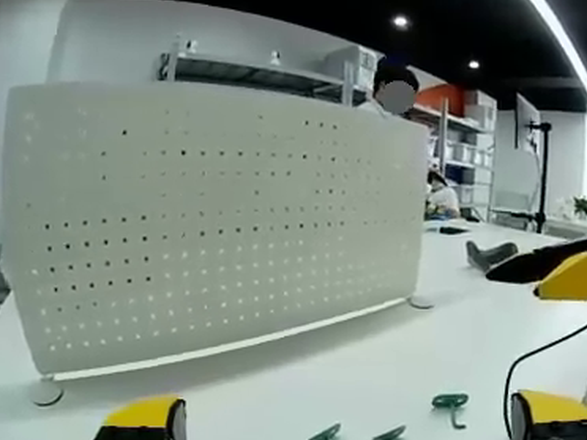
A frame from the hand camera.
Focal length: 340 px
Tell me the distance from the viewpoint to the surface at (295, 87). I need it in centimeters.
304.1
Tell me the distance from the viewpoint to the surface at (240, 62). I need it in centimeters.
231.1
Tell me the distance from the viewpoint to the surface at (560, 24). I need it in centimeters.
184.7
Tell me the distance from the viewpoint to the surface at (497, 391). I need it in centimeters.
33.1
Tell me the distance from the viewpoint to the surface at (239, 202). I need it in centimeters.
45.0
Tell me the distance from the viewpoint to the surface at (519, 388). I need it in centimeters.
32.5
